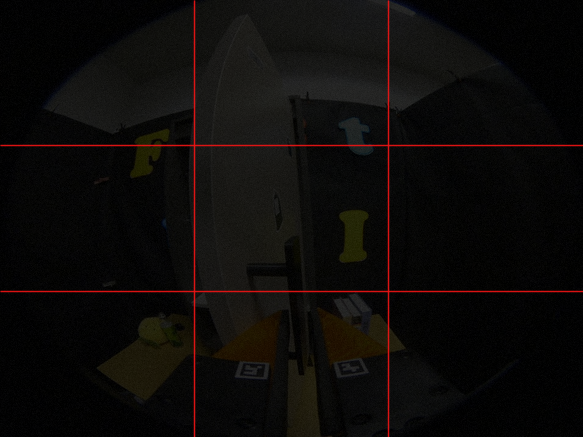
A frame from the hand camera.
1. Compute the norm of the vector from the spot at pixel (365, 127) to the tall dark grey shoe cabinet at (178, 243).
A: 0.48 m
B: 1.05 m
B: 1.05 m
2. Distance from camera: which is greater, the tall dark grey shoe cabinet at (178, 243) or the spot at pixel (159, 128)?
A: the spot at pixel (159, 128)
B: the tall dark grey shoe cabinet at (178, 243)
A: the spot at pixel (159, 128)
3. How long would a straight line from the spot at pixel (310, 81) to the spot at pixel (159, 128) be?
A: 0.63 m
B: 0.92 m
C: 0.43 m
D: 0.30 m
B: 0.92 m
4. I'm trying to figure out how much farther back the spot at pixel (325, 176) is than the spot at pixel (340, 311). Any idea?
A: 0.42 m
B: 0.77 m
A: 0.42 m
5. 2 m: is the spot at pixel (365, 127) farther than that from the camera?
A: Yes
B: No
B: No
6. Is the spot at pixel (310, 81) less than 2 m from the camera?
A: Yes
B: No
A: Yes
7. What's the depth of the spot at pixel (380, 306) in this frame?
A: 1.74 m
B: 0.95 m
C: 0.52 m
B: 0.95 m
